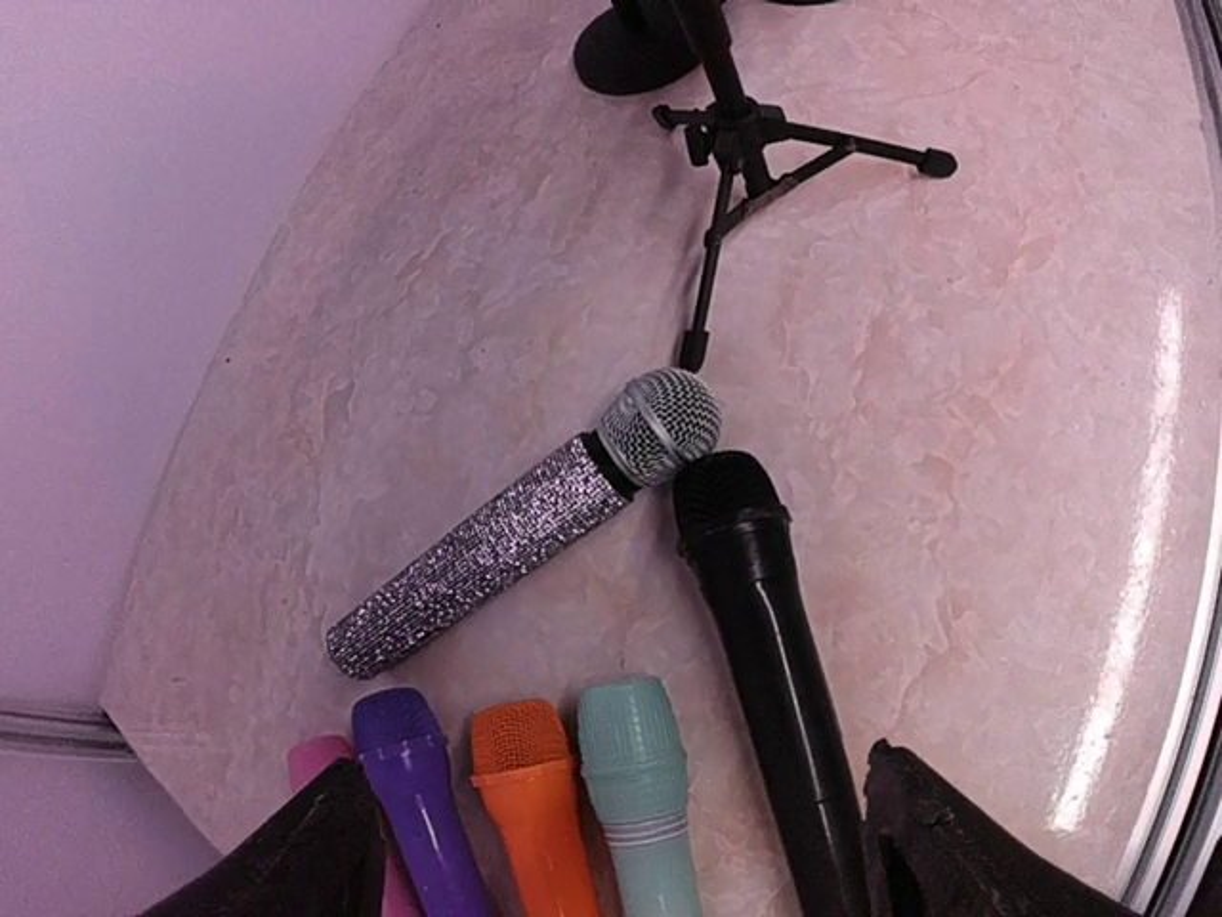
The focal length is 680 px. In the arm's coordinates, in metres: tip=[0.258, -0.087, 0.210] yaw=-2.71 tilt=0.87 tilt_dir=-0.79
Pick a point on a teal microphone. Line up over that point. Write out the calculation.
Teal microphone: at (634, 759)
Going straight down, the gripper lands at: (789, 725)
Gap right in the image ~ -0.062 m
Gap up in the image ~ -0.011 m
Image right, in the arm's axes = (cos(yaw), sin(yaw)) = (cos(-2.71), sin(-2.71)) = (-0.908, -0.418)
Image up, in the arm's axes = (-sin(yaw), cos(yaw)) = (0.418, -0.908)
Move = gap right * image right + gap up * image up = -0.062 * (-0.908, -0.418) + (-0.011) * (0.418, -0.908) = (0.052, 0.036) m
Target = tip + move = (0.258, -0.087) + (0.052, 0.036) = (0.310, -0.051) m
Distance to move = sqrt(0.052**2 + 0.036**2) = 0.063 m
Already lined up (within 0.02 m)? 0.063 >= 0.02, so no
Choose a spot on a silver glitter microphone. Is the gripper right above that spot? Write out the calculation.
Silver glitter microphone: at (663, 421)
Going straight down, the gripper lands at: (789, 725)
Gap right in the image ~ -0.042 m
Gap up in the image ~ 0.129 m
Image right, in the arm's axes = (cos(yaw), sin(yaw)) = (cos(-2.71), sin(-2.71)) = (-0.908, -0.418)
Image up, in the arm's axes = (-sin(yaw), cos(yaw)) = (0.418, -0.908)
Move = gap right * image right + gap up * image up = -0.042 * (-0.908, -0.418) + 0.129 * (0.418, -0.908) = (0.092, -0.100) m
Target = tip + move = (0.258, -0.087) + (0.092, -0.100) = (0.350, -0.187) m
Distance to move = sqrt(0.092**2 + (-0.100)**2) = 0.136 m
Lined up (within 0.02 m)? 0.136 >= 0.02, so no
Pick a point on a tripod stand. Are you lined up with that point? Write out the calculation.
Tripod stand: at (732, 132)
Going straight down, the gripper lands at: (789, 725)
Gap right in the image ~ 0.011 m, after correcting for the viewing angle (in raw pixels, the point is left of the landing spot)
Gap up in the image ~ 0.255 m
Image right, in the arm's axes = (cos(yaw), sin(yaw)) = (cos(-2.71), sin(-2.71)) = (-0.908, -0.418)
Image up, in the arm's axes = (-sin(yaw), cos(yaw)) = (0.418, -0.908)
Move = gap right * image right + gap up * image up = 0.011 * (-0.908, -0.418) + 0.255 * (0.418, -0.908) = (0.097, -0.236) m
Target = tip + move = (0.258, -0.087) + (0.097, -0.236) = (0.355, -0.323) m
Distance to move = sqrt(0.097**2 + (-0.236)**2) = 0.255 m
Lined up (within 0.02 m)? 0.255 >= 0.02, so no
